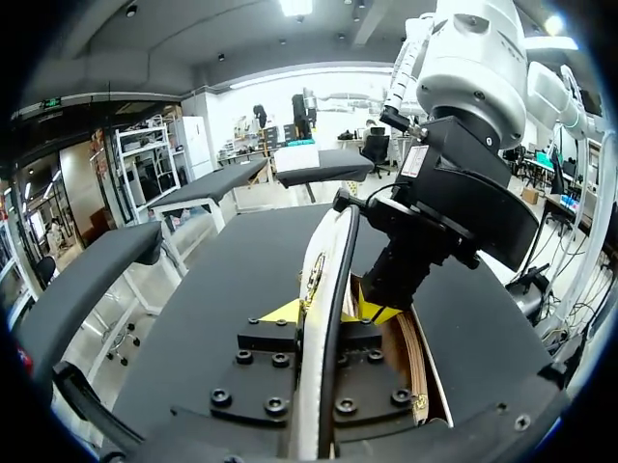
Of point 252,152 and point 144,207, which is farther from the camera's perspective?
point 252,152

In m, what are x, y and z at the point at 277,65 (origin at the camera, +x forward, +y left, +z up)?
(3.709, 0.755, 3.944)

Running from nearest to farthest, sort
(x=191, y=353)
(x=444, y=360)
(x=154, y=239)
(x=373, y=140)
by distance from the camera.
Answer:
(x=444, y=360), (x=191, y=353), (x=154, y=239), (x=373, y=140)

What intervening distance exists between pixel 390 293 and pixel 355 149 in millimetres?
4625

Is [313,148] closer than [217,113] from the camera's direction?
Yes

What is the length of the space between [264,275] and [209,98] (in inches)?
209.42

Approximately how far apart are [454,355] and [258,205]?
127.59 inches

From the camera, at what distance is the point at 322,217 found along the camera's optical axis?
63.3 centimetres

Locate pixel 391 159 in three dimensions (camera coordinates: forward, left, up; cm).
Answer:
(454.6, -203.3, 170.5)

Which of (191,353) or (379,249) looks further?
(379,249)

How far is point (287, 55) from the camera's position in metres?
3.541

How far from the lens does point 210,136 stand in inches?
161.81

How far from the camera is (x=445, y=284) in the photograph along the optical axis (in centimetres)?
30.6

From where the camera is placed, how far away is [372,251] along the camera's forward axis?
440 millimetres

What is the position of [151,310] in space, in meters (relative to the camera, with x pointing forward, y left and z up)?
(1.185, 1.275, -0.658)

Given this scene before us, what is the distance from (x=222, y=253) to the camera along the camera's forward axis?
0.510m

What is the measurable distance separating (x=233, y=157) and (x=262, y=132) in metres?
0.928

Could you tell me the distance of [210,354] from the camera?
0.242 meters

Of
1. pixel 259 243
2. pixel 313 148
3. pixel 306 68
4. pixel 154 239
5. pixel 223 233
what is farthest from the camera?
pixel 306 68

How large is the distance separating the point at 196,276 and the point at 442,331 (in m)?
0.509

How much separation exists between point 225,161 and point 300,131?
1980 millimetres

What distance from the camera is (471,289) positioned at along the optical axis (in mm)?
273

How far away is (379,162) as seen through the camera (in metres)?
3.758
